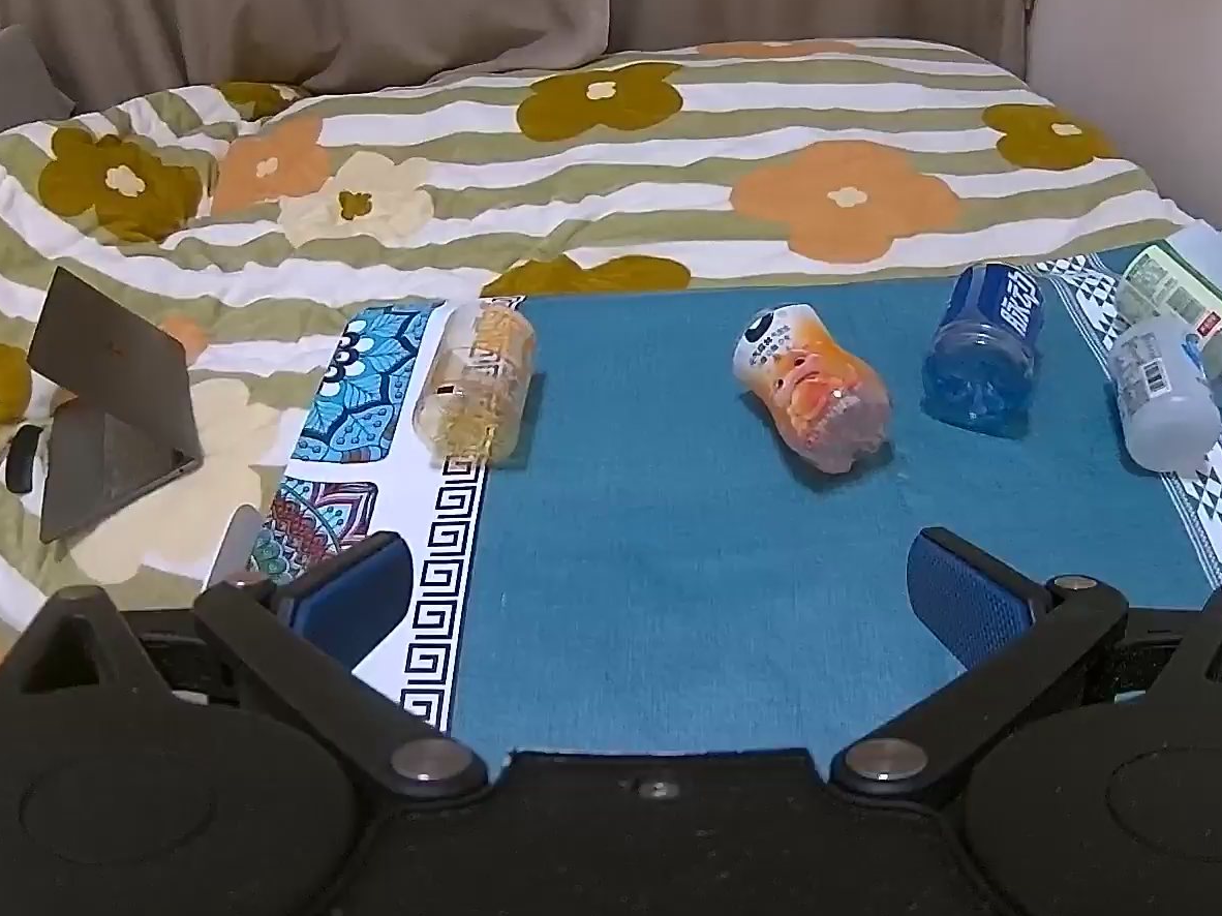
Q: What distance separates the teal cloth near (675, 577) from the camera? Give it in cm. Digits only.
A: 36.9
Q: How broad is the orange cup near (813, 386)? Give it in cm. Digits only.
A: 5.5
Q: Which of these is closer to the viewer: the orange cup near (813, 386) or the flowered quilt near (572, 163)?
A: orange cup
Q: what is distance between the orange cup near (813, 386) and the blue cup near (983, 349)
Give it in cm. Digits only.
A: 9.9
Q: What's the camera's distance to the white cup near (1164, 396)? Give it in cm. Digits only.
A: 35.4
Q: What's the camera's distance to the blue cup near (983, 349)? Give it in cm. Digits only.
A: 38.9
